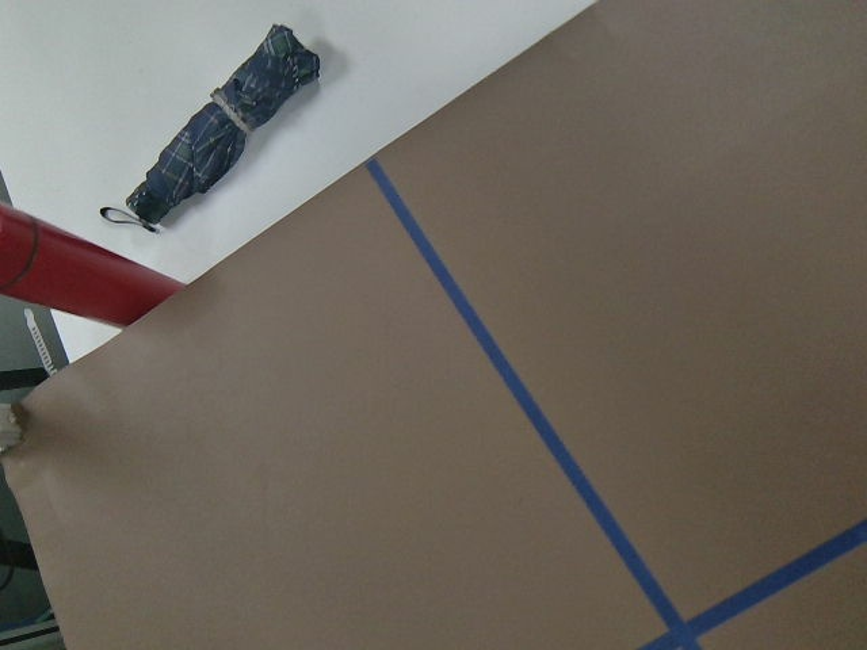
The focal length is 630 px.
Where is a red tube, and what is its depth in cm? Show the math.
Location: (67, 278)
Opposite edges: (62, 311), (92, 244)
Size in the image = √((92 - 62)² + (311 - 244)²) = 73 px
Physical size ≈ 5.3 cm
Distance = focal length · physical size / size in the image = 630 · 5.3 / 73 = 45.7 cm
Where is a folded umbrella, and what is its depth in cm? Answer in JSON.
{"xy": [224, 121], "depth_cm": 55.8}
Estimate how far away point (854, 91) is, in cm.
41.0
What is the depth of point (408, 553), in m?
0.419
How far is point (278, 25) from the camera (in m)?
0.545
